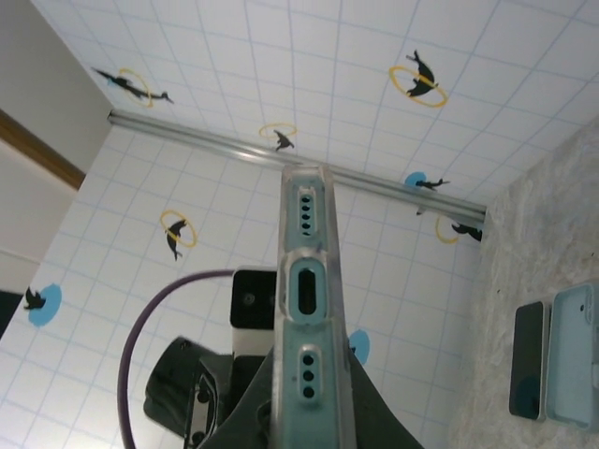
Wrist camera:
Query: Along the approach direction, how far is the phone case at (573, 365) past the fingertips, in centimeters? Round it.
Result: Counting only the direction the gripper points, the phone case at (573, 365) is ahead of the jaw tips by 22 cm.
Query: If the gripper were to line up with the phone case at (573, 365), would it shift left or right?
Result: The side of the gripper that the phone case at (573, 365) is on is the right.
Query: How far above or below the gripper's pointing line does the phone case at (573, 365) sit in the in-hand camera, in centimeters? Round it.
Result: In the gripper's frame, the phone case at (573, 365)'s up/down displacement from the approach line is 24 cm down.
